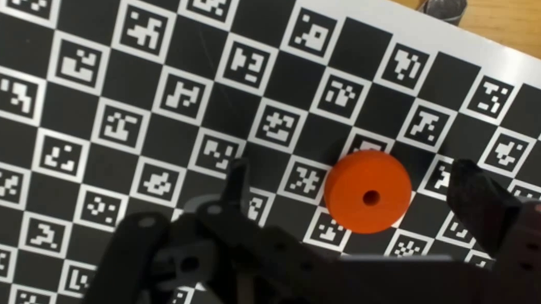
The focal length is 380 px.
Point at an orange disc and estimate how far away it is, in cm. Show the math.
Pixel: (354, 188)
Opposite edges: (333, 219), (401, 163)
Apparent span = √((401 − 333)² + (219 − 163)²) = 88 px
Real span ≈ 3.7 cm
Depth = focal length × real span ÷ apparent span = 380 × 3.7 ÷ 88 = 16.0 cm
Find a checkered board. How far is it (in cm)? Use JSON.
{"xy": [236, 67], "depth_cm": 14.8}
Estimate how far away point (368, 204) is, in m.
0.160
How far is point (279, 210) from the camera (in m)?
0.170
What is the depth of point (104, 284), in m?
0.085
